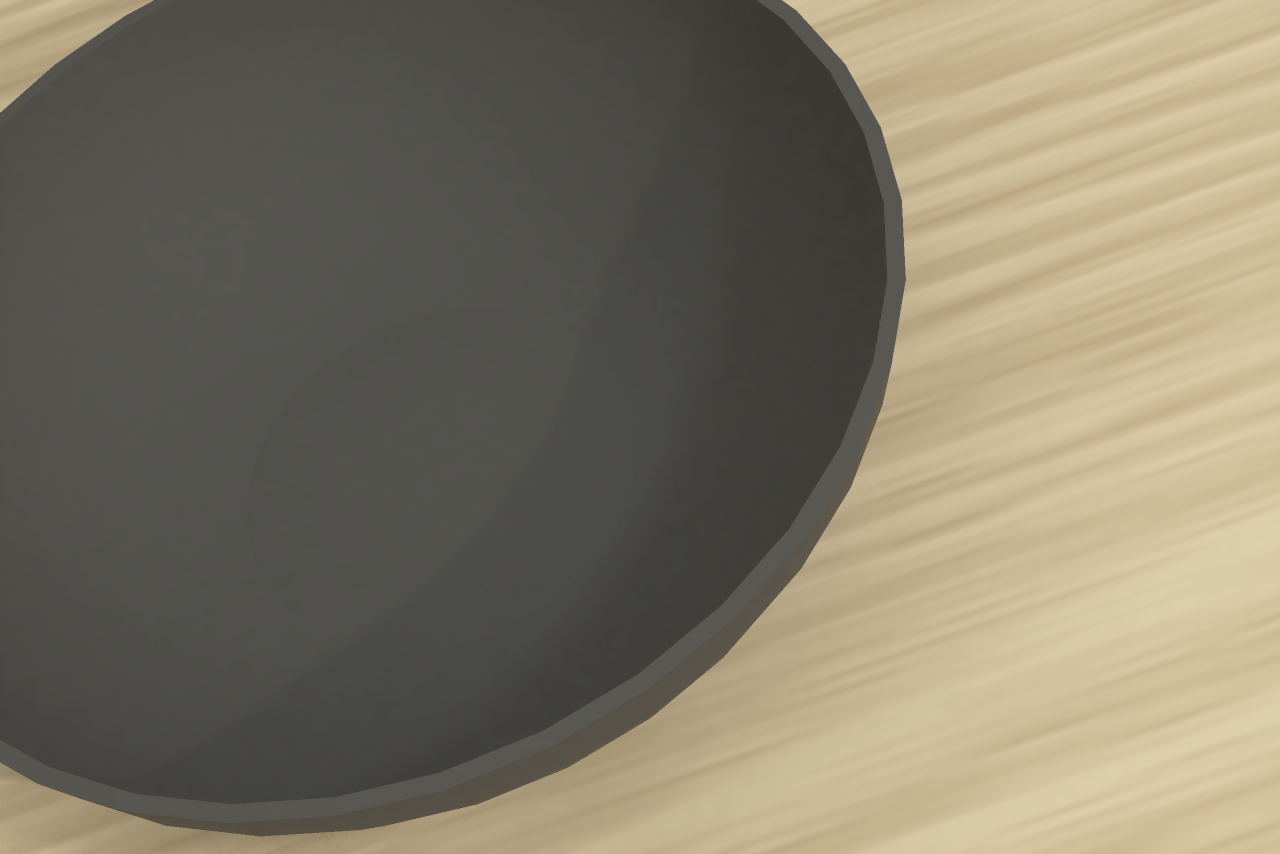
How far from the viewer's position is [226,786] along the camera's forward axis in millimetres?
359

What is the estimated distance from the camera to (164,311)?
0.436m

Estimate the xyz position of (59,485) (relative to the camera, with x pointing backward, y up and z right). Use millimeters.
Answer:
(-413, -11, -111)

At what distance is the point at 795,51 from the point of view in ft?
1.268

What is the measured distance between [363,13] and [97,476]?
0.349ft

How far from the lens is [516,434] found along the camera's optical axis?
41.5cm

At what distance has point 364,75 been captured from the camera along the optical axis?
1.444 ft

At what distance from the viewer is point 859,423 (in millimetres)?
335

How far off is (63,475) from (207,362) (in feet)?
0.127

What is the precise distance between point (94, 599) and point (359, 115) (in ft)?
0.372

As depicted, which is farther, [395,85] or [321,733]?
[395,85]

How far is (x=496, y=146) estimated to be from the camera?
0.439 meters

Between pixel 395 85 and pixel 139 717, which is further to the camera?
pixel 395 85

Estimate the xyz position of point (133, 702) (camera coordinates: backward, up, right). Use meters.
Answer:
(-0.381, -0.049, -0.089)

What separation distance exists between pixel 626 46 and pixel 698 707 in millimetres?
131

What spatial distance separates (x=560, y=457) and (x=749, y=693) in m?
0.062

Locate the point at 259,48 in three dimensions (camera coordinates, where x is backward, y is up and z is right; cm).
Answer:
(-43.6, 7.6, -7.7)

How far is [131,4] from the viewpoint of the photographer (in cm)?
51.7

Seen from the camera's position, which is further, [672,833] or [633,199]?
[633,199]

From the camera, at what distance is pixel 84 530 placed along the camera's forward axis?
41.0cm

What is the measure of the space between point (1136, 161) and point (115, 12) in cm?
24.5
